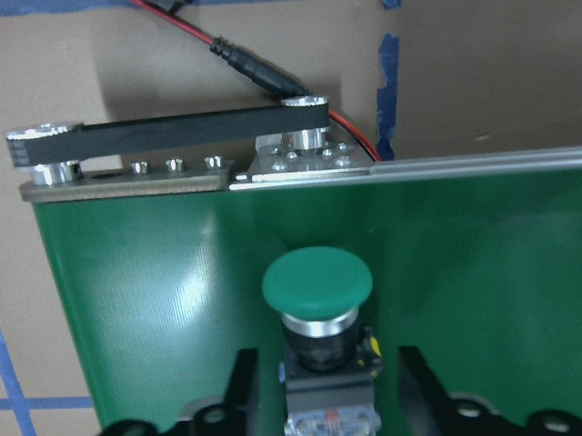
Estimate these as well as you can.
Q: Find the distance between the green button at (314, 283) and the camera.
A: 14.4 centimetres.
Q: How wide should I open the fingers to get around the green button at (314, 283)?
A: 3.8 centimetres.
